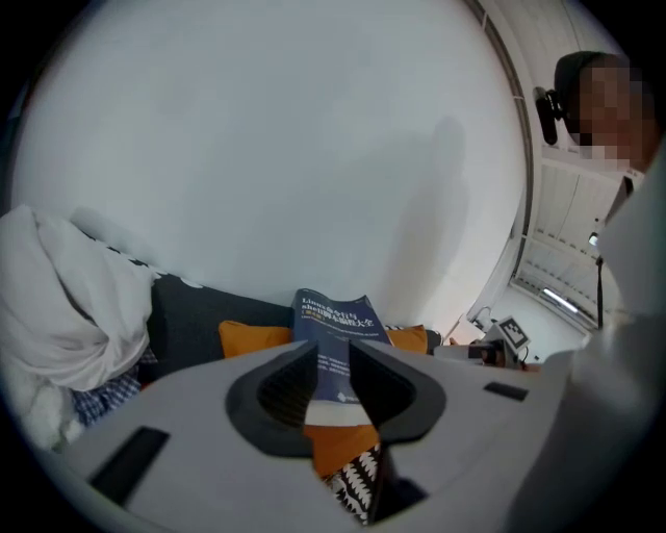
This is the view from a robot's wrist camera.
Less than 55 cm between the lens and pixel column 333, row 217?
Yep.
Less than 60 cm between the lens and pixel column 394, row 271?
Yep.
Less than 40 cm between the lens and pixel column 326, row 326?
Yep.
